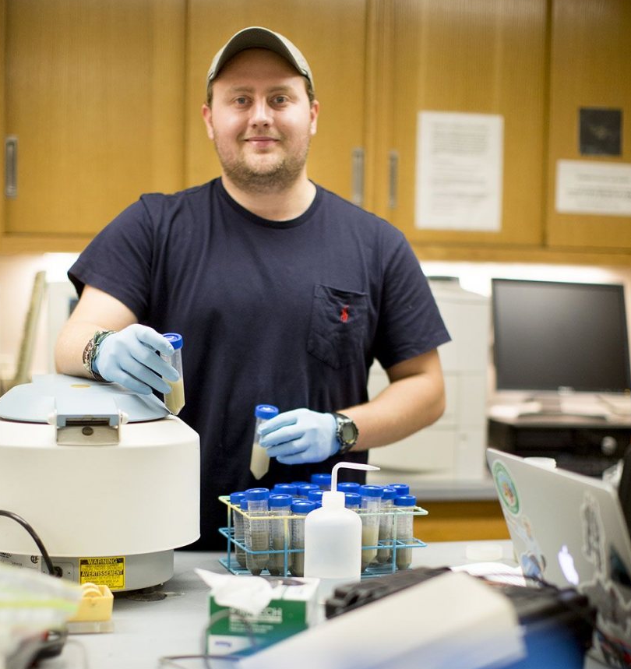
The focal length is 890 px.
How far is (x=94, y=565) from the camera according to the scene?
43.2 inches

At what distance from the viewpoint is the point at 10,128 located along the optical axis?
2.70 metres

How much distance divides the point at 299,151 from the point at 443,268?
150cm

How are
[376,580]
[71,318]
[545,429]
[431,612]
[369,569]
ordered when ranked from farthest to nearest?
1. [545,429]
2. [71,318]
3. [369,569]
4. [376,580]
5. [431,612]

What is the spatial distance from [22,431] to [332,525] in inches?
15.8

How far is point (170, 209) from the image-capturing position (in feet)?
5.80

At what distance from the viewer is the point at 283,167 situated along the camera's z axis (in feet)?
5.77

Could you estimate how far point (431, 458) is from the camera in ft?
8.87

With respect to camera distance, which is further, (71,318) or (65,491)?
(71,318)

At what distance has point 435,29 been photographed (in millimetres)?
2894

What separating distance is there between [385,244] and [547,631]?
1.10 m

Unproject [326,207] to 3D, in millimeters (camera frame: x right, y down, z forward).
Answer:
(22, -263, 1843)

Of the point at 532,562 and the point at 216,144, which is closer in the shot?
the point at 532,562

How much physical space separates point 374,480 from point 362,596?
5.79ft

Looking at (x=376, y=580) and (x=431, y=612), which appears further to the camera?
(x=376, y=580)

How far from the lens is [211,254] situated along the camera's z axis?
5.67 feet

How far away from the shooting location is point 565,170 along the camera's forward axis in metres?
3.02

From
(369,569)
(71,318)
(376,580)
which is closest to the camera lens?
(376,580)

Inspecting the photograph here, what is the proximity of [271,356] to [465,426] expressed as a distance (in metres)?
1.21

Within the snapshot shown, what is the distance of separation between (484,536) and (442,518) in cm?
14

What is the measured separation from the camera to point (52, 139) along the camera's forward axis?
8.91 feet

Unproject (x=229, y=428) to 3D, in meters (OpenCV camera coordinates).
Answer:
(-0.16, 0.18, 1.67)

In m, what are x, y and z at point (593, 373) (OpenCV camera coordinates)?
(0.94, 0.13, 3.01)
